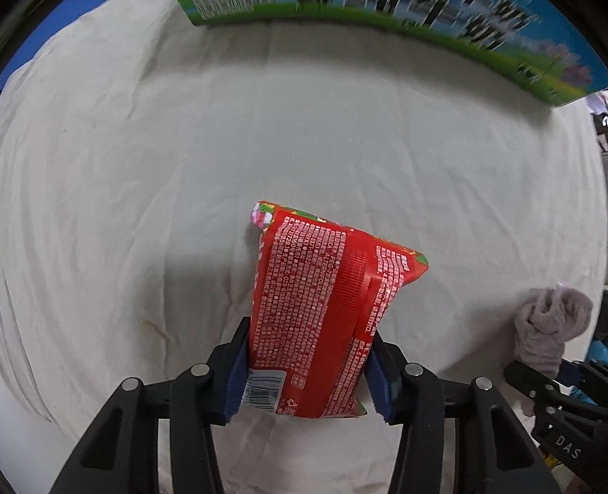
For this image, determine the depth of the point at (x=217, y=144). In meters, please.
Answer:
0.138 meters
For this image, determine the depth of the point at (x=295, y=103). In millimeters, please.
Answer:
137 millimeters
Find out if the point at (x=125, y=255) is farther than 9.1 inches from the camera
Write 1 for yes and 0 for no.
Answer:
0
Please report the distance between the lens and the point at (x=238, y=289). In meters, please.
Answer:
0.142 meters
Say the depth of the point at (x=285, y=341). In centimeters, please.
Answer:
9.1 centimeters
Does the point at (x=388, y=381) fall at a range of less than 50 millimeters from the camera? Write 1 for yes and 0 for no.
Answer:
0
